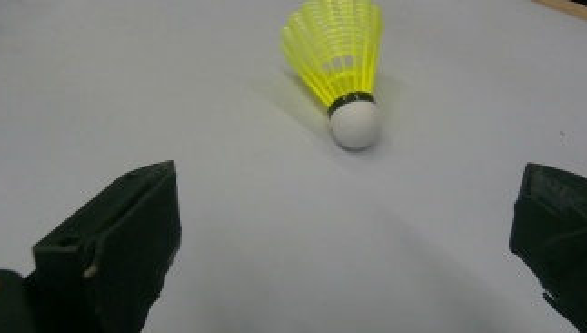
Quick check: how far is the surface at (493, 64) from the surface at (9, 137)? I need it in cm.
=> 32.0 cm
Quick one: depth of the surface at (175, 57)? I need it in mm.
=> 276 mm
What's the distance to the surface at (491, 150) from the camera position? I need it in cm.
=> 22.5 cm
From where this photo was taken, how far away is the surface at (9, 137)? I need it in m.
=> 0.217 m
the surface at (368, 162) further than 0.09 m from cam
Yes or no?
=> yes
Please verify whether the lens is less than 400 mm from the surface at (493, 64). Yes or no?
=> yes
